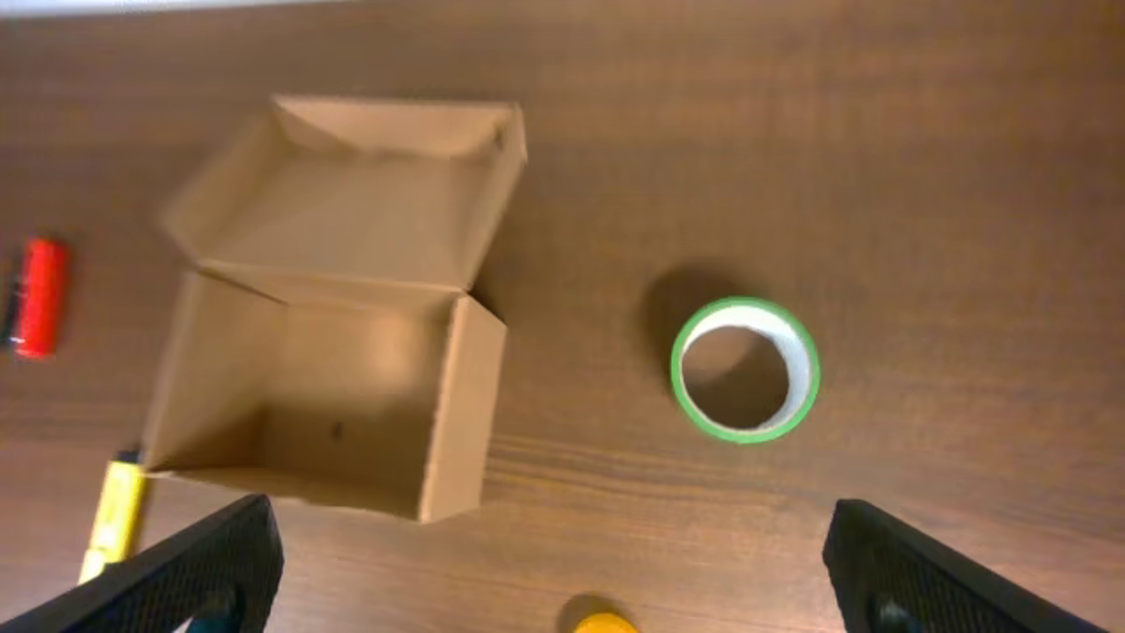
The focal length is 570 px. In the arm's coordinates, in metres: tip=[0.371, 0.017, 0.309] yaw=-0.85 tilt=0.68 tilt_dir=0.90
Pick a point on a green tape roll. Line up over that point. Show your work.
Green tape roll: pixel (747, 313)
Going straight down, the gripper lands at: (625, 469)
Gap right in the image ≈ 0.084 m
Gap up in the image ≈ 0.100 m
Image right, in the arm's axes = (cos(yaw), sin(yaw)) = (cos(-0.85), sin(-0.85)) = (0.660, -0.751)
Image up, in the arm's axes = (-sin(yaw), cos(yaw)) = (0.751, 0.660)
Move = gap right · image right + gap up · image up = 0.084 · (0.660, -0.751) + 0.100 · (0.751, 0.660) = (0.131, 0.003) m
Target = tip + move = (0.371, 0.017) + (0.131, 0.003) = (0.502, 0.020) m
Distance to move = √(0.131² + 0.003²) = 0.131 m
Lined up to begin with (within 0.02 m)? 0.131 ≥ 0.02, so no
